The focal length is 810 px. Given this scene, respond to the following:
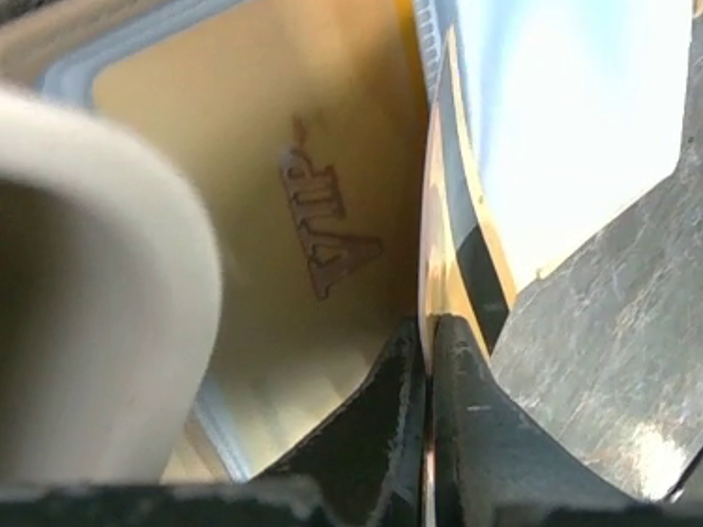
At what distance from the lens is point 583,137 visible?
171 millimetres

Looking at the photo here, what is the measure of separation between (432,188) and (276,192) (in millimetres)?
28

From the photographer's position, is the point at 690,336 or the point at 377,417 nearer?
the point at 377,417

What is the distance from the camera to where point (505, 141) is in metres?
0.156

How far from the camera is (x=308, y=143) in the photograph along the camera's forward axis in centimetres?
12.8

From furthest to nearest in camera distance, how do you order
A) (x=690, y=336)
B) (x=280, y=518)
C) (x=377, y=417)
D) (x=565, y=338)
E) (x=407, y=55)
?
(x=690, y=336)
(x=565, y=338)
(x=407, y=55)
(x=377, y=417)
(x=280, y=518)

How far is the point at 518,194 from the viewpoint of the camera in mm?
166

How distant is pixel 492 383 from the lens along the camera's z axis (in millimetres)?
108

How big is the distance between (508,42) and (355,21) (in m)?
0.034

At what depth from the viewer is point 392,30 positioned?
130 millimetres

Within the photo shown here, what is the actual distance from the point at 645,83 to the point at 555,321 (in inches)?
2.69

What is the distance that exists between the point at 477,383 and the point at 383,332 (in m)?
0.049

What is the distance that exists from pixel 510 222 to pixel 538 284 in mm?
35

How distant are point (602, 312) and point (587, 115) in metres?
0.078

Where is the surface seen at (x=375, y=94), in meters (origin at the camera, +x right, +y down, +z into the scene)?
(0.004, -0.028, 0.133)

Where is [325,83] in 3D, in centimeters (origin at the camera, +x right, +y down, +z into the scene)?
(-0.4, -2.8, 12.6)

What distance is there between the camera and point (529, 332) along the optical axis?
0.674 feet

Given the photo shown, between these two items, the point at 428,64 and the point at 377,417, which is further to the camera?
the point at 428,64

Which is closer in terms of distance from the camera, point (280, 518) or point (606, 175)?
point (280, 518)

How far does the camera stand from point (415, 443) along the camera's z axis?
93 millimetres

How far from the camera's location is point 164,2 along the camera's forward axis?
0.110 metres

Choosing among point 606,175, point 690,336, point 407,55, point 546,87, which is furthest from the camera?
point 690,336

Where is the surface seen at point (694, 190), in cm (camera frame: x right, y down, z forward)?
(10.5, -2.2, 23.7)
